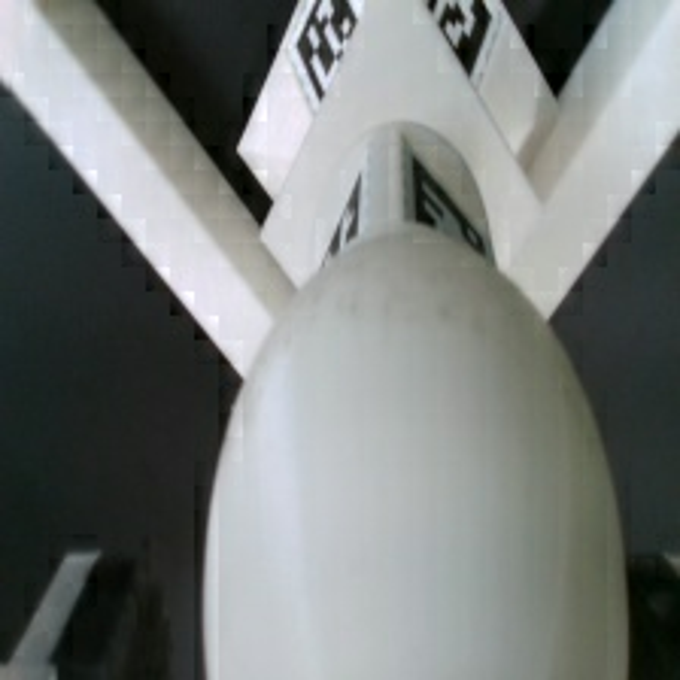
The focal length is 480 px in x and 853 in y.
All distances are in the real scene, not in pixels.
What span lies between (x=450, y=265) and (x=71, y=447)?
23.0 cm

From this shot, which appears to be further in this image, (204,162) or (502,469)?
(204,162)

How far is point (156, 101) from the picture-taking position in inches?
7.06

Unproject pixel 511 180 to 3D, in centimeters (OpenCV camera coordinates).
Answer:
(4.4, -2.3, 12.8)

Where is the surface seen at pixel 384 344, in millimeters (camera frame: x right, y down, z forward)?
(5, 1, 60)

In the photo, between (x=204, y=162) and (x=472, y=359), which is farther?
(x=204, y=162)

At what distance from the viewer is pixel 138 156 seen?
0.534ft

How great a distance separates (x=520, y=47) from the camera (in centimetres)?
16.7

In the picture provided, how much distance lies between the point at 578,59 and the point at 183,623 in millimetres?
246

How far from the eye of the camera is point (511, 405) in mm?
59

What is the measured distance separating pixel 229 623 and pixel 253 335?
12.1 centimetres

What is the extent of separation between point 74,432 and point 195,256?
0.11 m

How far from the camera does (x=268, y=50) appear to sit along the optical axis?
0.594ft

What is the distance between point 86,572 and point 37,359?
0.591 feet

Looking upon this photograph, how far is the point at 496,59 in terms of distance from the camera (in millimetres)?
167

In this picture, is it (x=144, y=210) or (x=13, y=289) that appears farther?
(x=13, y=289)

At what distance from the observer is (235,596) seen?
6.1cm

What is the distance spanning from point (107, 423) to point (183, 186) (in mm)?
102

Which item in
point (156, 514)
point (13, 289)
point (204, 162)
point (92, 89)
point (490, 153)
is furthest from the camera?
point (156, 514)

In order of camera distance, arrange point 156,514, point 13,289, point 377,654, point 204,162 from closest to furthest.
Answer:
1. point 377,654
2. point 204,162
3. point 13,289
4. point 156,514

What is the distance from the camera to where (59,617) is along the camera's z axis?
0.07 m

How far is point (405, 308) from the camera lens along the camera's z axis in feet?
0.20

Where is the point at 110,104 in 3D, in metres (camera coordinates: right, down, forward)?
(-0.077, -0.043, 0.159)
